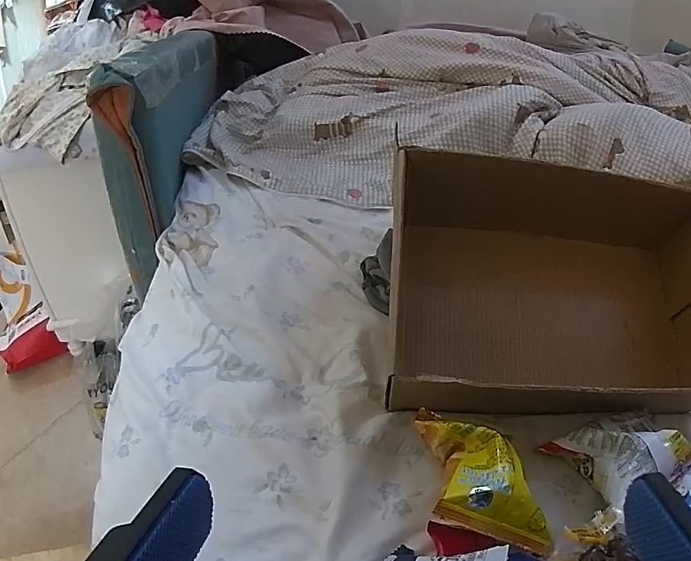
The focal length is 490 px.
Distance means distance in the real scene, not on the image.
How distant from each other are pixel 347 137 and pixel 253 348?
43.0cm

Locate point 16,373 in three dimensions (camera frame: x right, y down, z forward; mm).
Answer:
(-865, 207, 1041)

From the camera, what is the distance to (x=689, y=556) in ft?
0.20

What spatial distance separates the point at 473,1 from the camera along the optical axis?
153.2 cm

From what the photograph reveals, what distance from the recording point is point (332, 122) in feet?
2.44

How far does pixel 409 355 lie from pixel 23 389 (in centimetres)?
107.2

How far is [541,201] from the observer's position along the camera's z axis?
40.0cm

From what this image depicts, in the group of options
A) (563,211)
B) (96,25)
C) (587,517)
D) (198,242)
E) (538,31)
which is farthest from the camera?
(538,31)

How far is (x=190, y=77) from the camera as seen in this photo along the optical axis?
71.9 centimetres

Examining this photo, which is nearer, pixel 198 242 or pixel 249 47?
pixel 198 242

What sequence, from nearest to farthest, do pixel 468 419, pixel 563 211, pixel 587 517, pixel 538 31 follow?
pixel 587 517 → pixel 468 419 → pixel 563 211 → pixel 538 31

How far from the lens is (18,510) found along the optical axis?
75.2cm

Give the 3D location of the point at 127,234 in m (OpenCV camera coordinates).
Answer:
(-0.300, -0.069, 0.622)

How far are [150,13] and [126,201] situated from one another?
0.59 metres

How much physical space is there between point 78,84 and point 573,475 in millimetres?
915

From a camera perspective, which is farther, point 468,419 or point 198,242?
point 198,242

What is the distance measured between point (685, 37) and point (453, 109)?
134.0 cm

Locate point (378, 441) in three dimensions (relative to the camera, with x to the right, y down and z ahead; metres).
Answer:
(0.022, 0.116, 0.338)

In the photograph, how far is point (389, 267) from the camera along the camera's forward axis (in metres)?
0.46

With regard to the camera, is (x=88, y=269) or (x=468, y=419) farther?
(x=88, y=269)

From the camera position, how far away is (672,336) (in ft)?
1.28

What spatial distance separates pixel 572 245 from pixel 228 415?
35.1 centimetres

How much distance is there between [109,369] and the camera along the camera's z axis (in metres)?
0.81
